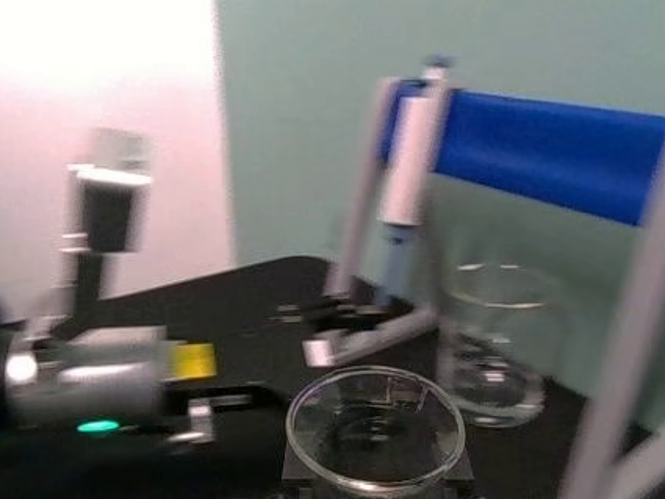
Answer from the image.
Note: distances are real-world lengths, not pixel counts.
The estimated distance from point (100, 416) to point (618, 39) is 443 millimeters.
From point (215, 241) to point (197, 124) it is 214 millimeters.
The actual distance between point (440, 307) and point (463, 165) is close to 237 millimeters.
Of point (100, 416) and point (215, 241), the one sitting further away is point (215, 241).
